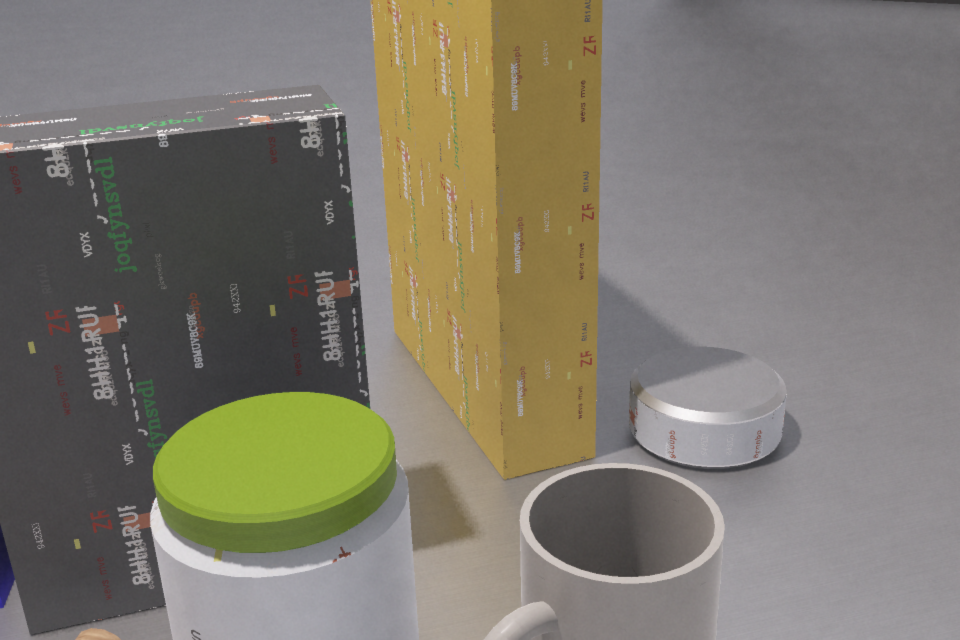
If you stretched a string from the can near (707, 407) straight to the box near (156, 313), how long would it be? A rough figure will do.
The segment joining the can near (707, 407) and the box near (156, 313) has a length of 29 cm.
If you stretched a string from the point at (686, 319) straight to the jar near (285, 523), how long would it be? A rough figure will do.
The segment joining the point at (686, 319) and the jar near (285, 523) has a length of 47 cm.
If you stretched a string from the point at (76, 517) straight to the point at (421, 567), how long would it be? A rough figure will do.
The segment joining the point at (76, 517) and the point at (421, 567) has a length of 16 cm.
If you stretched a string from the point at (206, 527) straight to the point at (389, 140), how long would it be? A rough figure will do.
The segment joining the point at (206, 527) and the point at (389, 140) has a length of 37 cm.
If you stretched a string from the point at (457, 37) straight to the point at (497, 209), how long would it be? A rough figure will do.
The segment joining the point at (457, 37) and the point at (497, 209) has a length of 9 cm.
